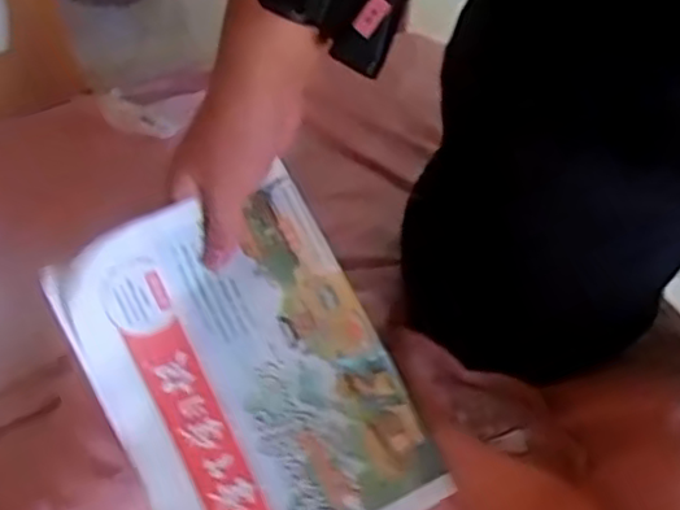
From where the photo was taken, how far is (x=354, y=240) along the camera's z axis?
28.34 inches

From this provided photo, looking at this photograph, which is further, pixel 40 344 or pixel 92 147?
pixel 92 147

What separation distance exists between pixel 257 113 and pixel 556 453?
31.2 centimetres

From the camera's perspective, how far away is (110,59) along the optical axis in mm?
865

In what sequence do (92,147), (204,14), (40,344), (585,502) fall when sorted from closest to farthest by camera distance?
(585,502), (40,344), (92,147), (204,14)

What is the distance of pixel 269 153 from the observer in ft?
1.693

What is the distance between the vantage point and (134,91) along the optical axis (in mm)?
784

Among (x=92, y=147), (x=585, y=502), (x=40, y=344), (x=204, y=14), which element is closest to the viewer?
(x=585, y=502)

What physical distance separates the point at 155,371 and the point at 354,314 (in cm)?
14.6

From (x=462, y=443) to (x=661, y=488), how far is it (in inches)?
5.22

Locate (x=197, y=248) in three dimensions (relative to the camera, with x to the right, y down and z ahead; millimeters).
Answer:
(-101, -4, 536)

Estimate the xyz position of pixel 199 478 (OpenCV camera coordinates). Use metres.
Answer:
(-0.098, 0.155, 0.515)

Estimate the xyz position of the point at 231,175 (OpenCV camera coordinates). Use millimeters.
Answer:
(-74, -54, 515)

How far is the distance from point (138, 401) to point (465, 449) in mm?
233

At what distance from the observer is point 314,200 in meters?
0.735

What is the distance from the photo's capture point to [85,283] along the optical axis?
50.6 centimetres

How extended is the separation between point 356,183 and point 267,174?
0.252 metres

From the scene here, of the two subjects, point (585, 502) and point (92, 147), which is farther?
point (92, 147)

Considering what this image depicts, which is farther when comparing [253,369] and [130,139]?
[130,139]

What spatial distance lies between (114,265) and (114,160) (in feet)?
0.824

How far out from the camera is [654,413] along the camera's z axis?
1.751 feet

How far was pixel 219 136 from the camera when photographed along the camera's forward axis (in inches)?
19.64

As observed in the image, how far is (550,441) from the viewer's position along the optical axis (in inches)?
20.92
